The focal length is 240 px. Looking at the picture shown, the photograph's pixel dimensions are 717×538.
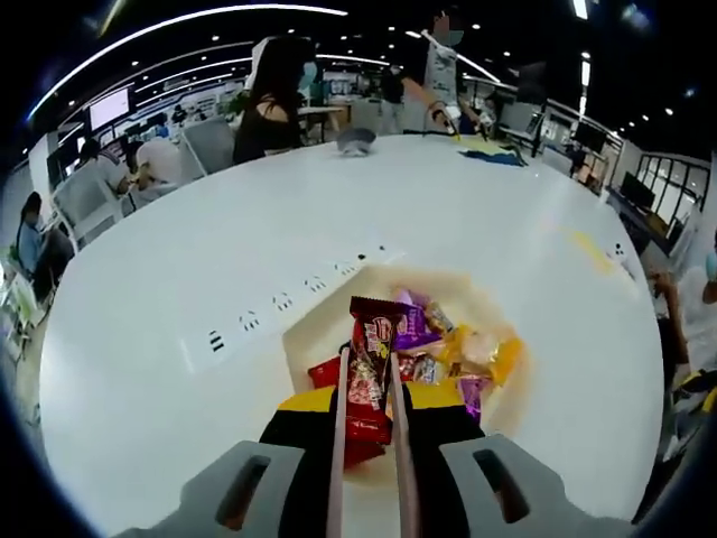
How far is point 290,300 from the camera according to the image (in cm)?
24.4

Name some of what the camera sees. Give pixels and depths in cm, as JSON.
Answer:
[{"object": "container", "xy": [294, 345], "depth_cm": 17.9}]

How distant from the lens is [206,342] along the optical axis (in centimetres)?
19.6

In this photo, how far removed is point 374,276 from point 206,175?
2.940 feet

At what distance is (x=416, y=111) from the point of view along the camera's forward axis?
3.355 feet

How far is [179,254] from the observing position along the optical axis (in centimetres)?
29.2

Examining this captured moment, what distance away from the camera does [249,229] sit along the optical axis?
0.341m

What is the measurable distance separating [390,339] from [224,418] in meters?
0.156

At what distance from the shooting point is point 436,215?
1.292 ft

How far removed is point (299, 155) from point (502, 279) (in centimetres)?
65.0

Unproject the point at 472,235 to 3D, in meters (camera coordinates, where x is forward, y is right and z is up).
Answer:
(0.355, 0.174, 0.065)

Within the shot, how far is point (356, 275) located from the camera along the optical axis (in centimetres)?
23.0

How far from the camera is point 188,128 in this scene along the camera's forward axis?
63.8 cm

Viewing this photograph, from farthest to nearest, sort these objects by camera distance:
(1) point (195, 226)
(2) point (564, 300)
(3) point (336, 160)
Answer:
(3) point (336, 160), (1) point (195, 226), (2) point (564, 300)

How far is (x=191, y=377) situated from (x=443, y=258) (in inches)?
12.94

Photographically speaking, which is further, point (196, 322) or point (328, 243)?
point (328, 243)

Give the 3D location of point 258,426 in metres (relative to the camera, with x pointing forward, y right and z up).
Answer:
(0.147, -0.085, -0.120)

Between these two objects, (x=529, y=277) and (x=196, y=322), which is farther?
(x=529, y=277)
